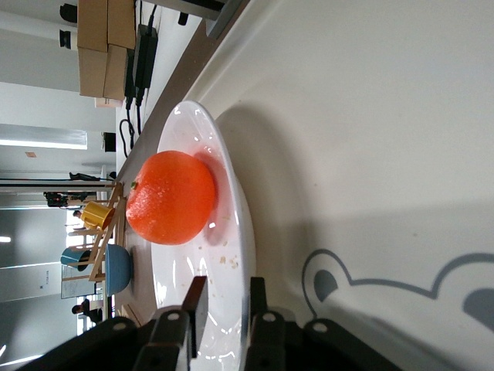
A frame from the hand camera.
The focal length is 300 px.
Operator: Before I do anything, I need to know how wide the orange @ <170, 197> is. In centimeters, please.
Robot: 6.1 centimeters
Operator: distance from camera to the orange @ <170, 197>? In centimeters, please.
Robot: 21.0 centimeters
